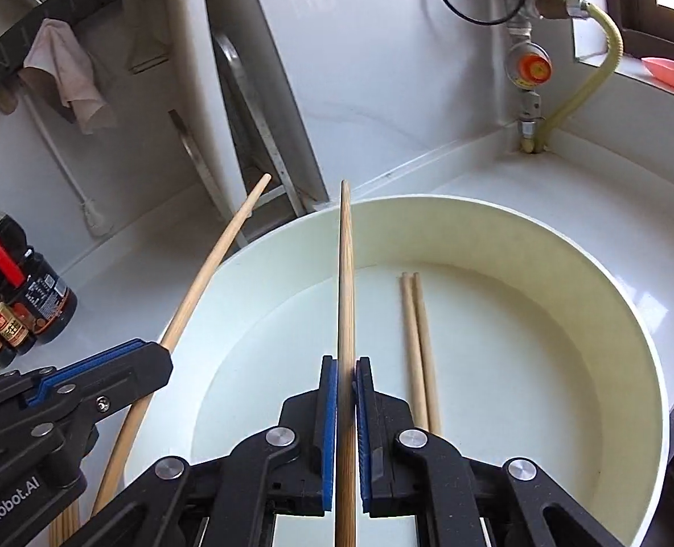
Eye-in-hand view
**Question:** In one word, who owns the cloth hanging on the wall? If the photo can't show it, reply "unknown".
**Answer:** Unknown

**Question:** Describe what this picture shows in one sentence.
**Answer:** Black robot grippers hold wooden sticks that look like chopsticks over a large pale round container with two more sticks inside, on a light counter with dark bottles to the left and a pipe with a yellow hose at the back.

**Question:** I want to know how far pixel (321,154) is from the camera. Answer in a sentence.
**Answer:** The camera sees pixel (321,154) at a depth of 12.4 in.

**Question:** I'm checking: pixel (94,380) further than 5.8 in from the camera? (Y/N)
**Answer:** N.

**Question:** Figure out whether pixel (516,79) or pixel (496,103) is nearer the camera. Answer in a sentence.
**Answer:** Between pixel (496,103) and pixel (516,79), the one closer to the camera is pixel (516,79).

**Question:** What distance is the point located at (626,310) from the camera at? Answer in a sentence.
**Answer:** The picture puts the point located at (626,310) at a depth of 5.2 in.

